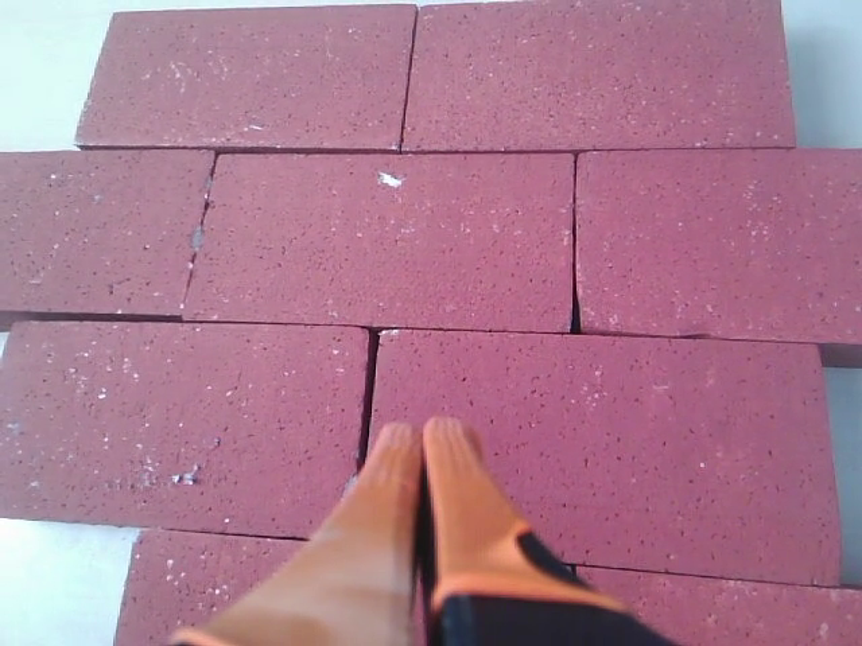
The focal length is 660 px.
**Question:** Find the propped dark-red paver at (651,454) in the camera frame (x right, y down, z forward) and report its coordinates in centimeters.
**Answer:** (11.6, 8.3, 34.8)

